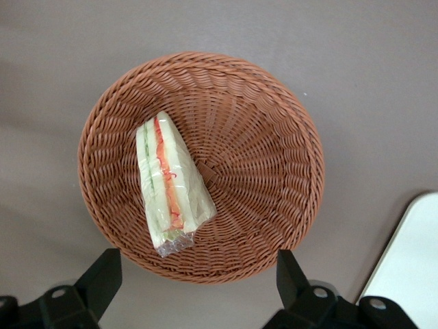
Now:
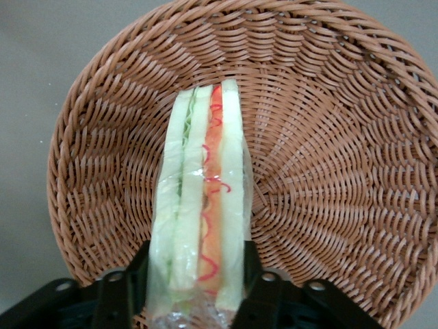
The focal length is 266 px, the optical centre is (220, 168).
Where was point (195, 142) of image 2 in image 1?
[152, 156]
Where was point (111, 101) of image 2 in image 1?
[102, 149]
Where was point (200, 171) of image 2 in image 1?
[159, 171]
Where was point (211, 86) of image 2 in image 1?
[152, 119]
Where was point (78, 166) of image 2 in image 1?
[99, 192]
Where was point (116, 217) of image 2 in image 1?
[134, 213]
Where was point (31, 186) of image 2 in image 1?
[78, 214]
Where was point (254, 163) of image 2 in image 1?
[200, 151]
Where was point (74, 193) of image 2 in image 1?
[104, 208]
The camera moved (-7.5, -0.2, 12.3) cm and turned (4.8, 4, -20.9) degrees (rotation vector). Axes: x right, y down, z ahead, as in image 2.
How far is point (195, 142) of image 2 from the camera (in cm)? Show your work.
Same point in image 1: (152, 156)
Lens distortion: small
Without the rotation = (152, 156) rotated by (-4.8, -4, 20.9) degrees = (137, 151)
Parallax in x = 137 - 195 = -58 px
Pixels from centre = 137 - 220 = -83 px
Depth = (focal length * move right - pixels from centre * move ahead) / parallax = (266 * (-7.5) - (-83) * 12.3) / (-58) = (-1995 - (-1020.9)) / (-58) = -974.1 / (-58) = 16.8 cm
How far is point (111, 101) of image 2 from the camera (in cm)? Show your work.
Same point in image 1: (102, 149)
Lens distortion: small
Without the rotation = (102, 149) rotated by (-4.8, -4, 20.9) degrees = (92, 125)
Parallax in y = 125 - 101 = 24 px
Pixels from centre = 125 - 168 = -43 px
Depth = (focal length * move down - pixels from centre * move ahead) / parallax = (266 * (-0.2) - (-43) * 12.3) / 24 = (-53.2 - (-528.9)) / 24 = 475.7 / 24 = 19.8 cm
